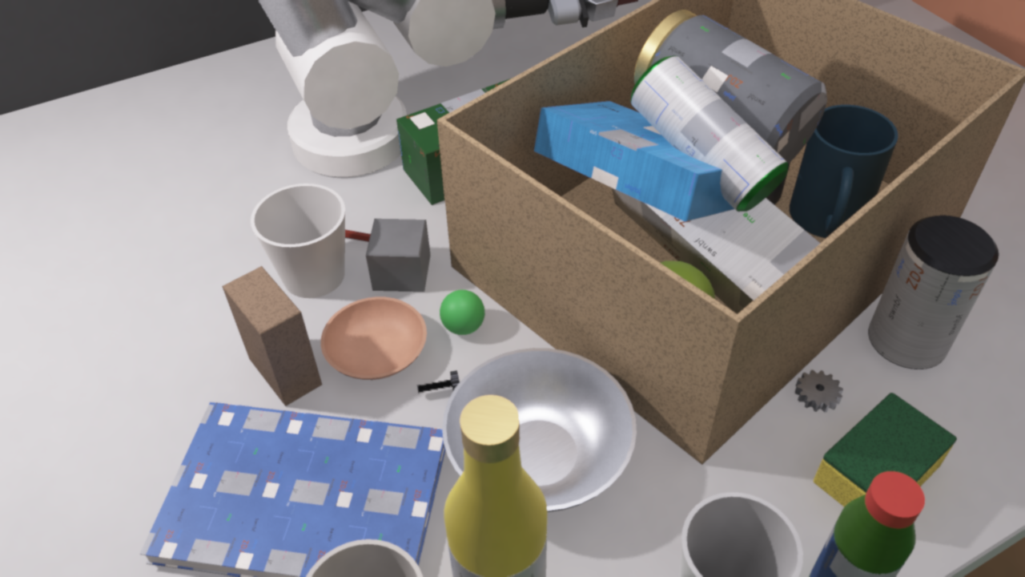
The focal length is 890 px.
Q: Looking at this photo, what's the depth of the gear seen at column 818, row 390 in inches? No need to be exact.
A: 29
Q: Less than 8 in between the lens and the bottle seen at column 495, row 499?
A: No
Q: Tell me how far into the scene the surface at column 552, row 169 sits, measured from the camera. Answer in inches. No need to be exact.
A: 34
Q: Find the depth of the ball seen at column 462, row 312. Answer in inches. No need to be exact.
A: 30
Q: Is the surface at column 151, row 202 nearer to the camera than the can seen at column 708, row 131, or the other way round?
A: can seen at column 708, row 131
Q: What depth does the camera see the surface at column 922, row 534 at in inches? No need to be exact.
A: 26
Q: What is the depth value of the surface at column 677, row 474 in inches? No need to be exact.
A: 27
Q: Would you say the surface at column 472, row 377 is behind the surface at column 1005, row 12, depth-wise, from the camera's view?
A: No
